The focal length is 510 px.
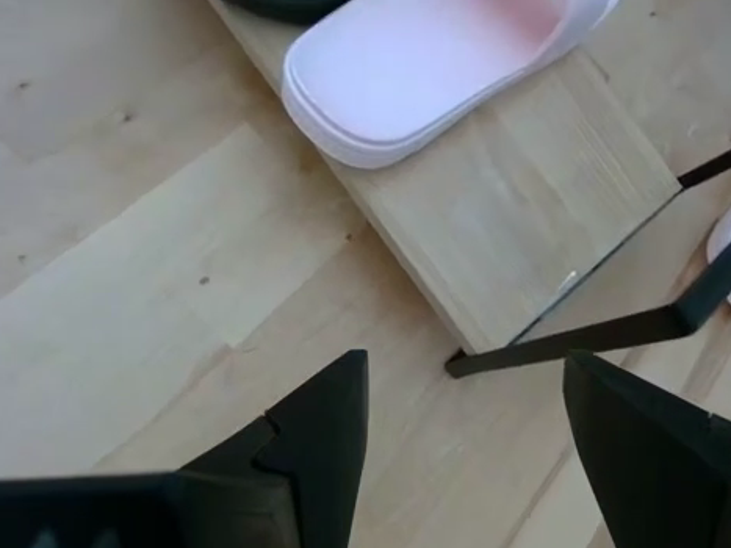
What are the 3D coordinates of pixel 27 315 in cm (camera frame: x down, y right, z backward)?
(2.0, -16.5, -26.6)

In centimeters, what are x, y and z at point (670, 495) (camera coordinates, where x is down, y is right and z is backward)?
(3.1, 4.2, -6.5)

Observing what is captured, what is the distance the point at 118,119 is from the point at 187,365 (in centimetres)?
14.3

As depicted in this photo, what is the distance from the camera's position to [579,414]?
94 mm

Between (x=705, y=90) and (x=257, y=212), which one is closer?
(x=257, y=212)

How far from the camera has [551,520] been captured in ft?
0.983

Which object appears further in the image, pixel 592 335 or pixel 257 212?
pixel 257 212

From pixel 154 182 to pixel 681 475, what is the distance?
29.2 cm

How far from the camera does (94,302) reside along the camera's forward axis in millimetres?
274

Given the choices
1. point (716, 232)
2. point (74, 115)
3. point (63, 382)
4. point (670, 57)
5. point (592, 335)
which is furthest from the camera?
point (670, 57)

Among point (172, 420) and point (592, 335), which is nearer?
point (592, 335)

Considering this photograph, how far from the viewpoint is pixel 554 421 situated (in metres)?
0.316

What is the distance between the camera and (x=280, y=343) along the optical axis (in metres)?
0.289

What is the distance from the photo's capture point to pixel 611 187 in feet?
1.002

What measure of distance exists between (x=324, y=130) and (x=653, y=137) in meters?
0.299

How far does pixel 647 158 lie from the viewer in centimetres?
31.7

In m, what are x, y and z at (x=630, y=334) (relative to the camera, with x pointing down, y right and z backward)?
(0.022, 0.098, -0.177)

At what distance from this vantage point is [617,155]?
31.1cm

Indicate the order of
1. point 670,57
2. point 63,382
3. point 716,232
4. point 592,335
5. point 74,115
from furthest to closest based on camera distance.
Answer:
point 670,57
point 716,232
point 74,115
point 63,382
point 592,335

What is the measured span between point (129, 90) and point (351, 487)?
291 mm

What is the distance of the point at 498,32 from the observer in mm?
289

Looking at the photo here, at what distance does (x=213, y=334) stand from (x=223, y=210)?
0.071m
